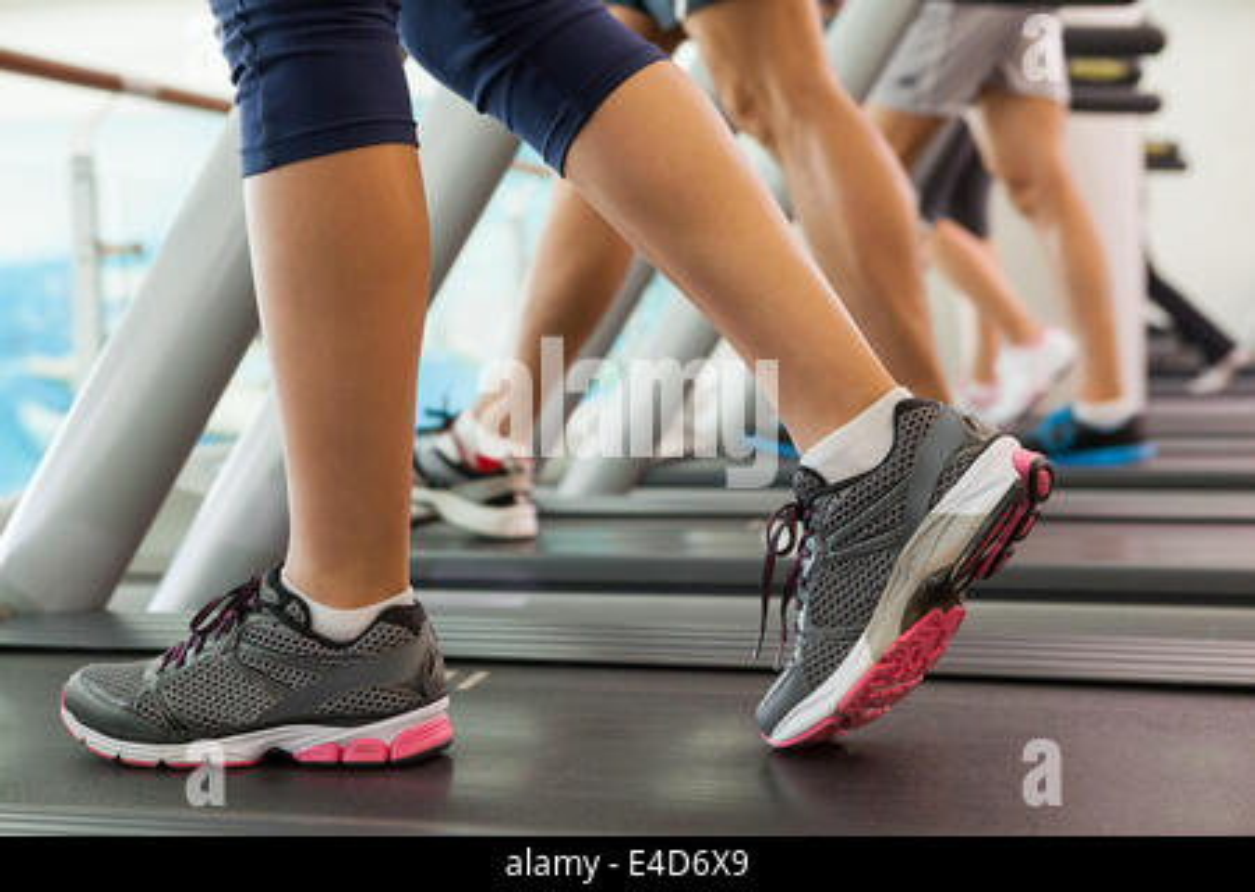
[INFO] camera-to-gray running shoe at (269, 689) distance: 4.7 ft.
[INFO] closer one (the white shoe sole at (288, 740), the point at (709, 662)): The white shoe sole at (288, 740).
[INFO] measured depth of the point at (670, 227): 4.6 ft.
[INFO] measured distance the white shoe sole at (288, 740) to the point at (854, 277): 2.7 ft.
[INFO] straight-line distance the point at (338, 458) to the white sock at (347, 617): 0.4 ft.
[INFO] the white sock at (347, 617) camera depth: 4.6 ft.
[INFO] the point at (854, 277) vs the point at (338, 458) nearer: The point at (338, 458).
